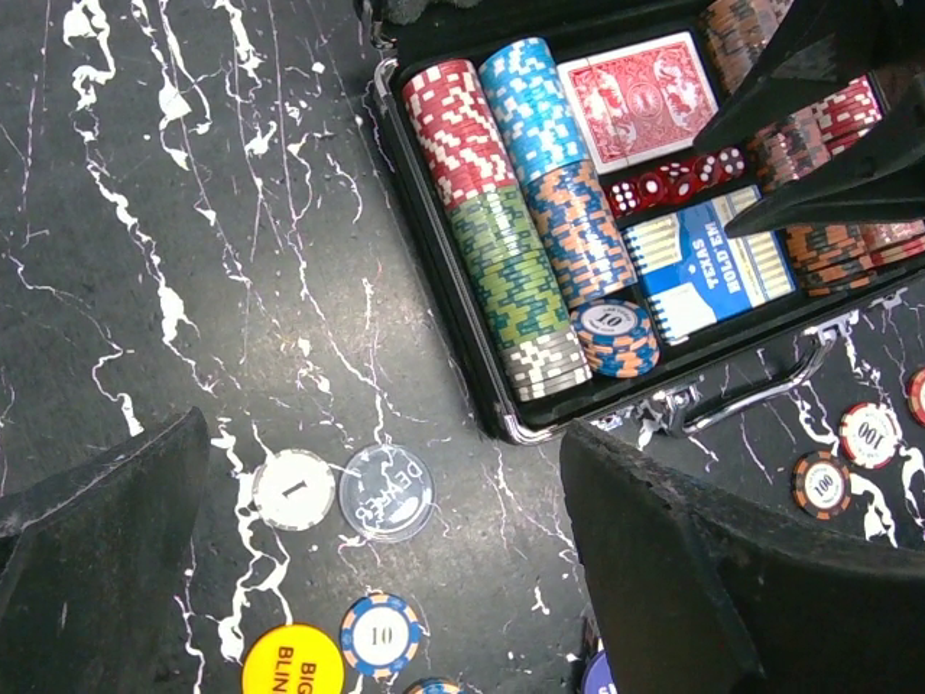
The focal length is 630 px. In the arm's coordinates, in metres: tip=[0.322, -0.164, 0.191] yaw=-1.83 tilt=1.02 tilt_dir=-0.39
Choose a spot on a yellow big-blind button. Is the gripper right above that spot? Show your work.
Yellow big-blind button: pixel (295, 665)
Going straight down, the gripper lands at: (311, 432)
Error right in the image ≈ -0.005 m
Error up in the image ≈ -0.113 m
Image right, in the arm's axes = (cos(yaw), sin(yaw)) = (cos(-1.83), sin(-1.83)) = (-0.256, -0.967)
Image up, in the arm's axes = (-sin(yaw), cos(yaw)) = (0.967, -0.256)
Move = error right × image right + error up × image up = -0.005 × (-0.256, -0.967) + (-0.113) × (0.967, -0.256) = (-0.108, 0.034) m
Target = tip + move = (0.322, -0.164) + (-0.108, 0.034) = (0.214, -0.130) m
Distance to move = √((-0.108)² + 0.034²) = 0.113 m
Lined up (within 0.02 m)? 0.113 ≥ 0.02, so no
